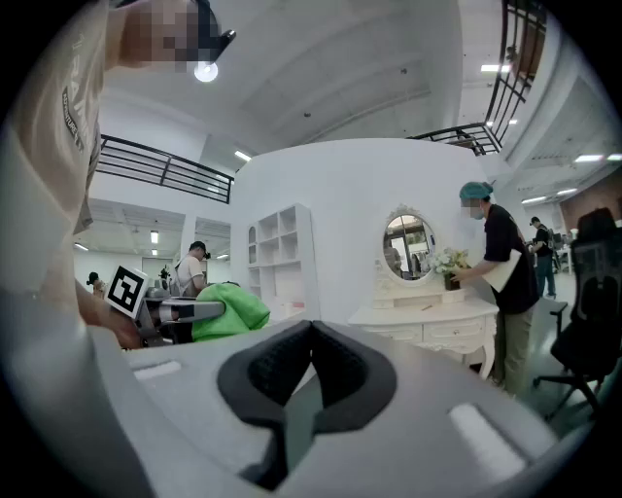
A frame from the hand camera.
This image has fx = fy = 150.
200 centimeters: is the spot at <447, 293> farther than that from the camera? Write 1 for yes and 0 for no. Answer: 0
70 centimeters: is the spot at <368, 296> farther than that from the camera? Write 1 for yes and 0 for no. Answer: 1
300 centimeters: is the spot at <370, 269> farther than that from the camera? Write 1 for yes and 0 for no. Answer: 0
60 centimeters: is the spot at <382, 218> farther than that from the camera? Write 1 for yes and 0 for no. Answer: 1
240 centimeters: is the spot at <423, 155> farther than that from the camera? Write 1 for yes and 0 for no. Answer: 0
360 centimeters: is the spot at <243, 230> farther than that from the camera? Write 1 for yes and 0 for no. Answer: 0
